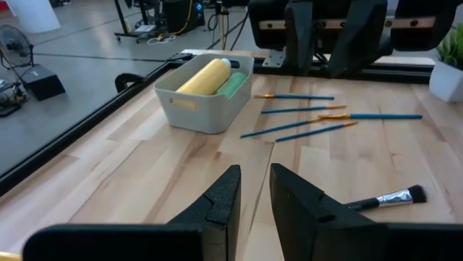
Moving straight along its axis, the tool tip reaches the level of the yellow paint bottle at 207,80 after 35.3cm.
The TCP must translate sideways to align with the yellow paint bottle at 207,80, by 6.0cm to the left.
